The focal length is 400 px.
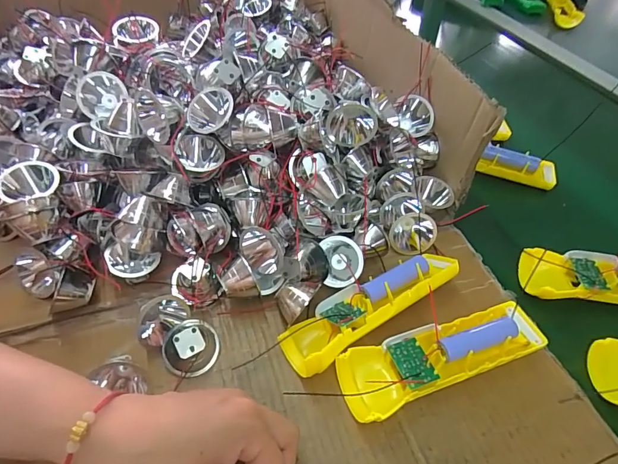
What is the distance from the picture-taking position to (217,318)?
1.100 feet

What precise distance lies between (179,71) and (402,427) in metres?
0.337

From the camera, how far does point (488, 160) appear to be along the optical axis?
1.479 feet

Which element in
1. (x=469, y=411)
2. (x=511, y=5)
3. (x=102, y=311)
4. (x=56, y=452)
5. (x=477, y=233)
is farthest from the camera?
(x=511, y=5)

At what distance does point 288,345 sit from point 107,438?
0.145m

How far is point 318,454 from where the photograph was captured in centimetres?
27.1

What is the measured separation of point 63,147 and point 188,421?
294 millimetres

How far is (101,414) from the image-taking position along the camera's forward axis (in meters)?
0.200

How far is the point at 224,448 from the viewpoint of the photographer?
20.4 centimetres

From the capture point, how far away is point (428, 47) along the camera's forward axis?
37.6 cm

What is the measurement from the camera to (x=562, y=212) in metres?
0.436

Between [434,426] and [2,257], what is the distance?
1.243ft

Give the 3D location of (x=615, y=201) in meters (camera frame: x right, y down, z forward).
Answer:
(0.336, -0.034, 0.435)

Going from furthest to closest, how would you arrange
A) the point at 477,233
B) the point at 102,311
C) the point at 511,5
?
the point at 511,5 > the point at 477,233 > the point at 102,311

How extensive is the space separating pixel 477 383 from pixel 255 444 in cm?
17.5

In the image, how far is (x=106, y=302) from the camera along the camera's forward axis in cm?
33.2

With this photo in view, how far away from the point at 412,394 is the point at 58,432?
209 mm

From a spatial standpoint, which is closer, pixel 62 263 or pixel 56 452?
pixel 56 452

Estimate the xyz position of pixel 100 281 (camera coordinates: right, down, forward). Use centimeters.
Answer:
(-17.7, 4.2, 33.7)

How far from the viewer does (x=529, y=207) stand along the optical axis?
0.444m

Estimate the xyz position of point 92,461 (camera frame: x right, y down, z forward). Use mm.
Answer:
(-104, 110, 190)

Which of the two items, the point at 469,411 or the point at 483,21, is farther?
the point at 483,21

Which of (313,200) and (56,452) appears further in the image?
(313,200)
